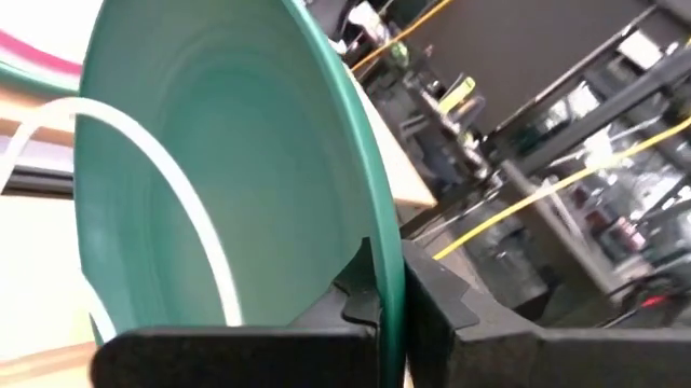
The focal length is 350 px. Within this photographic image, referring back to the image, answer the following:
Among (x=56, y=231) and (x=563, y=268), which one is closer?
(x=56, y=231)

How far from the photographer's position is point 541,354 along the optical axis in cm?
3.4

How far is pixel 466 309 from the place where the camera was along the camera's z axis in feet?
0.208

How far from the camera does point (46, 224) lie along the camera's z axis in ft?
1.021

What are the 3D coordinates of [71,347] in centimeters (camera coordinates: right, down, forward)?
(-21.6, 11.7, 27.0)

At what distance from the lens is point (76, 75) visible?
15.27 inches

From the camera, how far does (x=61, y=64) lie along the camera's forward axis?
0.371 m

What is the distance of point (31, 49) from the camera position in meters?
0.352

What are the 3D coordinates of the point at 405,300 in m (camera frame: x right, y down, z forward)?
(0.013, 0.024, 0.082)

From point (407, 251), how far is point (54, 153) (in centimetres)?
41.5

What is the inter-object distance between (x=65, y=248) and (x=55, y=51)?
20.7 cm

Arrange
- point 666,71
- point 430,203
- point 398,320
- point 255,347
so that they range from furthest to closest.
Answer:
point 430,203 > point 666,71 > point 398,320 > point 255,347

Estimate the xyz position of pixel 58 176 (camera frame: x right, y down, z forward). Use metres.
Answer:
(-0.286, -0.022, 0.342)

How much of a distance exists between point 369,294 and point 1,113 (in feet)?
1.534

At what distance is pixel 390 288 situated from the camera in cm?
7.6

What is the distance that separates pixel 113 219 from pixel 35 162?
0.725ft

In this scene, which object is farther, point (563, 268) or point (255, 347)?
point (563, 268)

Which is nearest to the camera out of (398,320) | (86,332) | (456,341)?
(456,341)

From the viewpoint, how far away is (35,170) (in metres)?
0.327

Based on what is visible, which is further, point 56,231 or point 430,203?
point 430,203

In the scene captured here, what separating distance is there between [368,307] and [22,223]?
1.211 ft

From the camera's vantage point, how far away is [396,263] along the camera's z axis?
7.9 cm

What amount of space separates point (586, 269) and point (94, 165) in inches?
33.29
